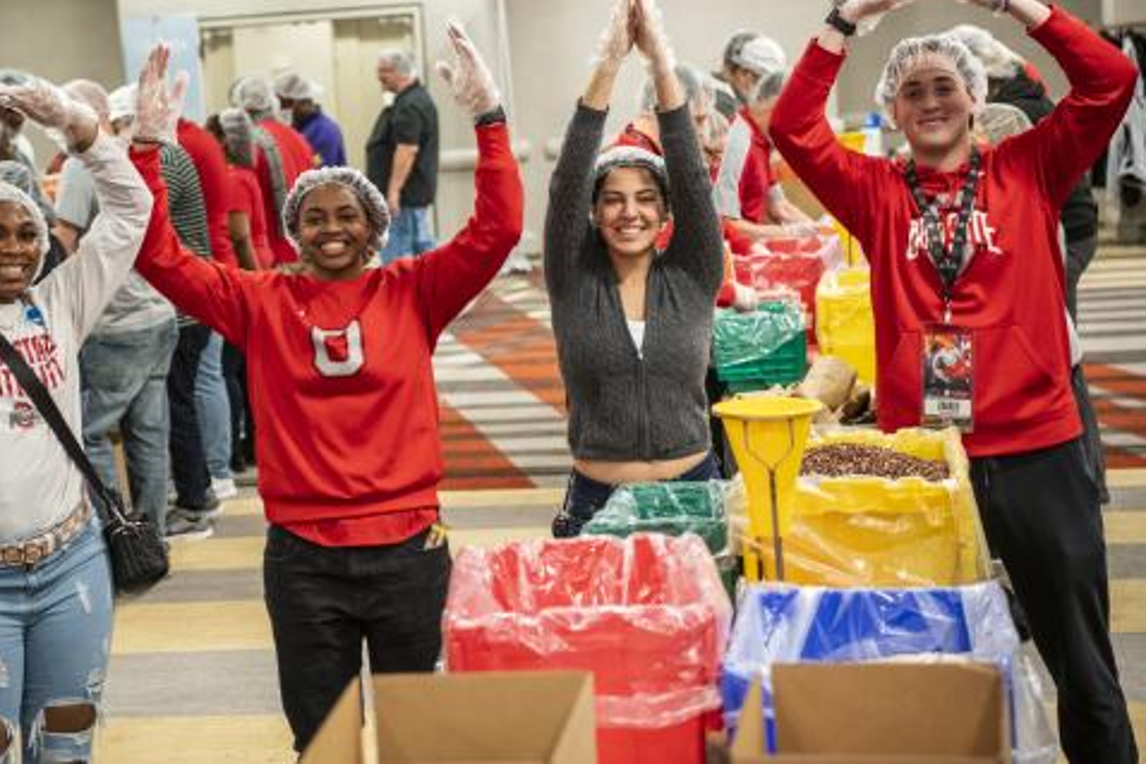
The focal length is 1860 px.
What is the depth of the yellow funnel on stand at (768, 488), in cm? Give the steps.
Edge pixels: (788, 393), (749, 576)
Real size ≈ 29.0 cm
Apparent size = √((788 − 749)² + (576 − 393)²) = 187 px
Distance from the camera = focal length × real size ÷ apparent size = 1860 × 29.0 ÷ 187 = 288.4 cm
